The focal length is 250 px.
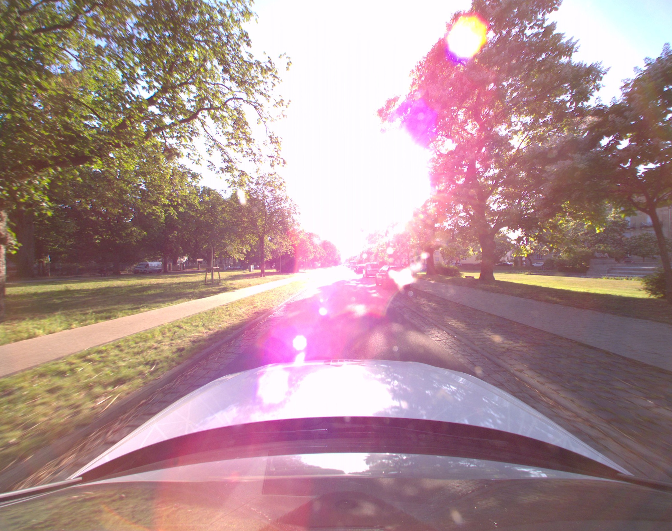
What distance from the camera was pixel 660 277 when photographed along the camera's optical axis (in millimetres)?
8107

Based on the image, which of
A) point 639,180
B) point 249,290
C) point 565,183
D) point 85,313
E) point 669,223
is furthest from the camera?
point 669,223

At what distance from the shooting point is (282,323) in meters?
6.80

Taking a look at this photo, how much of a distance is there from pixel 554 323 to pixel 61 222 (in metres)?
15.6

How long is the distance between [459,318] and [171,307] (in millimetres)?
9166

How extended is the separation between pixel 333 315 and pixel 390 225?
112 feet

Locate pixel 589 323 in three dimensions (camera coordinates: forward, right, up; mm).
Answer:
(5761, 5689, -1337)

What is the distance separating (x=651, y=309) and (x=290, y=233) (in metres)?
25.7

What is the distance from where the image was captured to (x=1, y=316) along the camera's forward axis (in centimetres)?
590

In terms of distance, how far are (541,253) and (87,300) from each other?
287 feet

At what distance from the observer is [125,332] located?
213 inches

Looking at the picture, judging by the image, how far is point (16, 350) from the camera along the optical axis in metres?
4.22

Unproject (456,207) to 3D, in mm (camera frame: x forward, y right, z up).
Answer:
(20452, 9411, 4570)

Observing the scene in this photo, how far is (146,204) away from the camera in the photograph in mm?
10243

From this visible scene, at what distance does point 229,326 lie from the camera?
6246 mm

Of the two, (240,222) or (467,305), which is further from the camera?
(240,222)

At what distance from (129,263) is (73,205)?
5848cm

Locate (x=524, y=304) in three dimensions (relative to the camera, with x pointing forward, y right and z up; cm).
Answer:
(845, 616, -134)

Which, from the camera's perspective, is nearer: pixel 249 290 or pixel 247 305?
pixel 247 305

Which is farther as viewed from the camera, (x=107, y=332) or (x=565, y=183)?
(x=565, y=183)

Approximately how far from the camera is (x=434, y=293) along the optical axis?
12443 mm

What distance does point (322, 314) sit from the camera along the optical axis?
794cm

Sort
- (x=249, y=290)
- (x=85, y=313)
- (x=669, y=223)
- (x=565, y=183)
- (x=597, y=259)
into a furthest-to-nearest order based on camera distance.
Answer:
1. (x=669, y=223)
2. (x=597, y=259)
3. (x=249, y=290)
4. (x=565, y=183)
5. (x=85, y=313)
